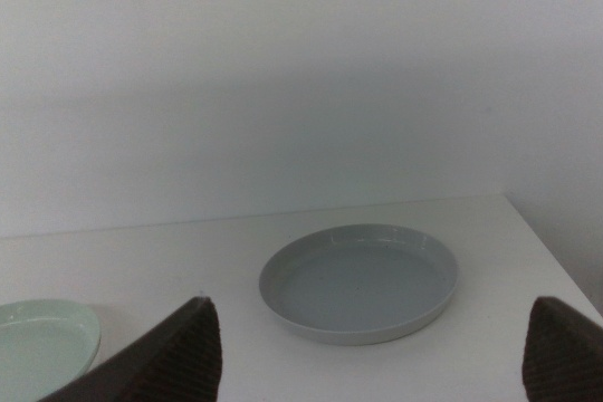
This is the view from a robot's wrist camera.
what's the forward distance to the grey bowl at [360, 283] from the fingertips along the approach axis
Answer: 32.9 cm.
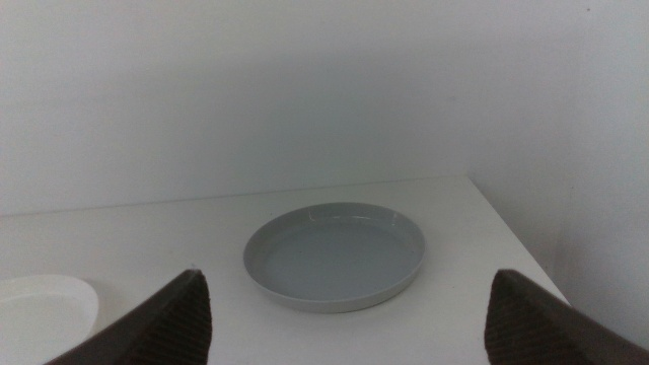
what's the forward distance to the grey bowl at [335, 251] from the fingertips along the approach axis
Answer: 33.6 cm.
